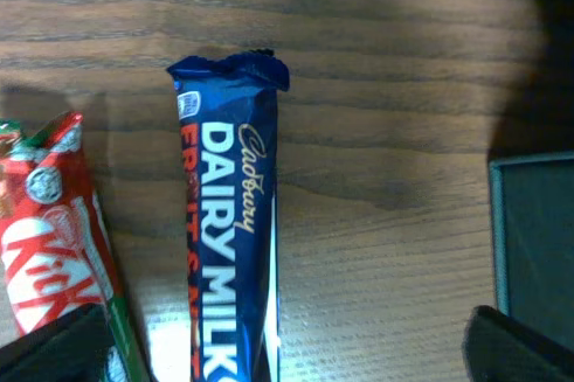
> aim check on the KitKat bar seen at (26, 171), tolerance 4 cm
no
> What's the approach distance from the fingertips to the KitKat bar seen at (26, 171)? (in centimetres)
2.1 cm
